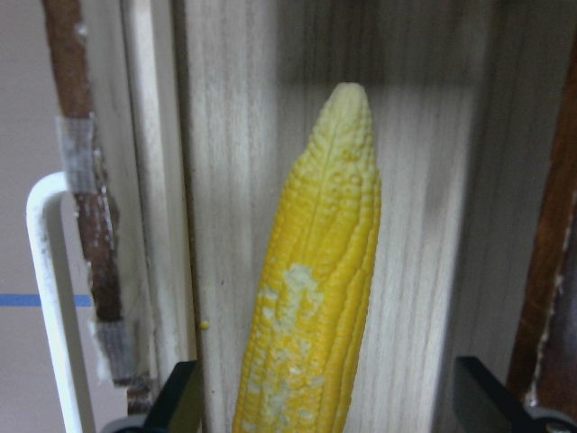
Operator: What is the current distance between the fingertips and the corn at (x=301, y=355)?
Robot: 0.010 meters
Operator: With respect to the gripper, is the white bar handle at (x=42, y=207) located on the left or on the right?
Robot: left
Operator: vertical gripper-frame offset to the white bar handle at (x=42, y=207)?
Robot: up: 0.062 meters
